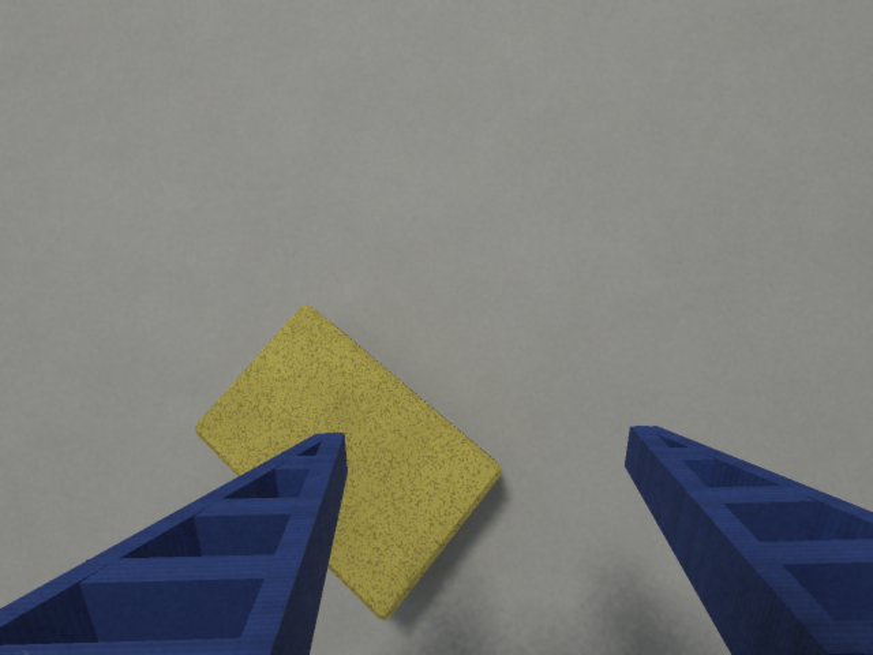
**Question:** distance gripper fingertips→the sponge?
[A] 0.072 meters
[B] 0.051 meters
[C] 0.036 meters
[D] 0.103 meters
**Answer:** D

**Question:** how far is the spot at pixel (693, 193) off the gripper line vertically in the hand cam
[A] 0.033 meters up
[B] 0.033 meters down
**Answer:** A

**Question:** does the gripper need to shift left to line up with the spot at pixel (693, 193)
[A] No
[B] Yes
**Answer:** A

**Question:** Would the gripper still be short of the spot at pixel (452, 204) after advancing 0.3 meters in the direction it points?
[A] Yes
[B] No
**Answer:** B

**Question:** Identify whether the end effector should move up or down in the wrist image to point at the spot at pixel (452, 204).
[A] down
[B] up
**Answer:** B

**Question:** Could you estimate how far the spot at pixel (255, 326) is from the fingertips of the gripper?
[A] 0.180 meters
[B] 0.126 meters
**Answer:** A

